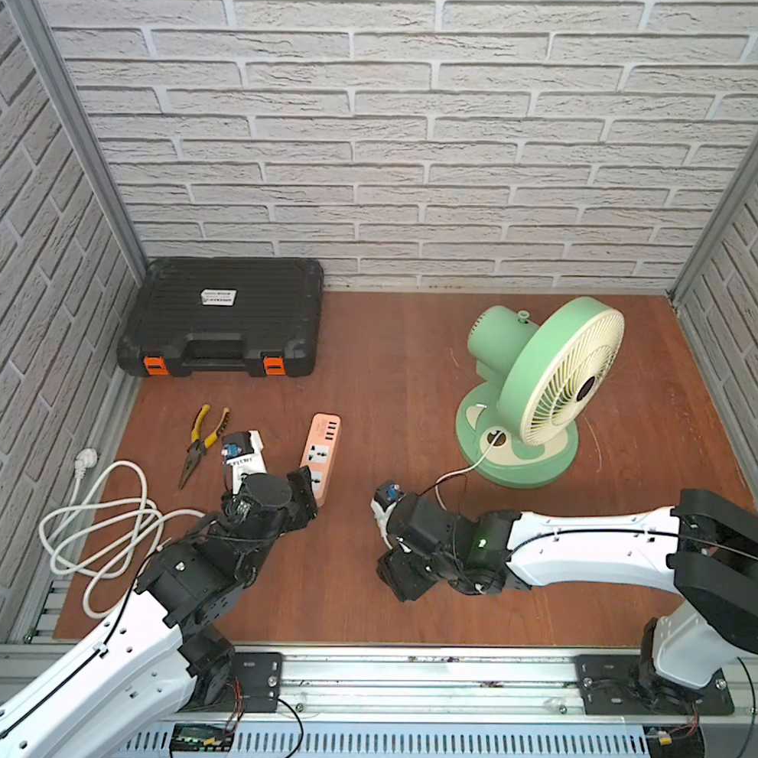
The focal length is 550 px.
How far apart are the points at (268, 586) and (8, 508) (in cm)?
39.4
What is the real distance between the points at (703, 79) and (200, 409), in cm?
102.8
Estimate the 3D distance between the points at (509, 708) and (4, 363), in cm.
84.9
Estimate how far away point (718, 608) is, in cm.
43.8
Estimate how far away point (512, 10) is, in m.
0.82
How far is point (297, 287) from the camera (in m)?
1.14
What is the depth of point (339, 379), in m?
1.08
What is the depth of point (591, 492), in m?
0.94
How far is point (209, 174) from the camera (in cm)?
105.1
